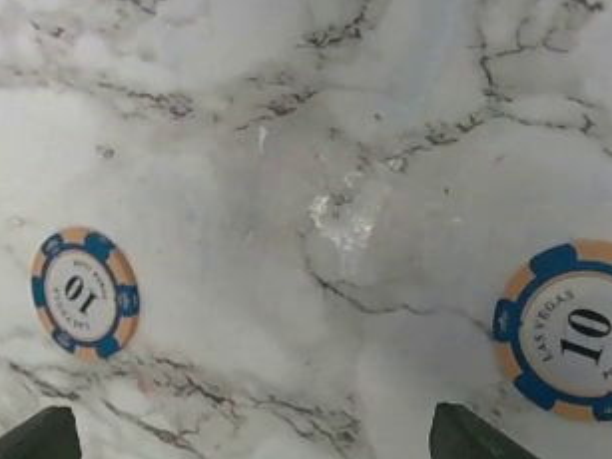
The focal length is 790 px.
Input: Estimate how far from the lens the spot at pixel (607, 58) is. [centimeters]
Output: 16.2 cm
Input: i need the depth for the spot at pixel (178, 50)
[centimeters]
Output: 20.7 cm
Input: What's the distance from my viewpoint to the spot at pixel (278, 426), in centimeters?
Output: 21.1 cm
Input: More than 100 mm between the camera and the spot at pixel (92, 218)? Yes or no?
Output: yes
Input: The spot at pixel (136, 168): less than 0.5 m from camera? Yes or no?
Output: yes
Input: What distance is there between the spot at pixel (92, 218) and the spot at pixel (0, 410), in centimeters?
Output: 8.5 cm
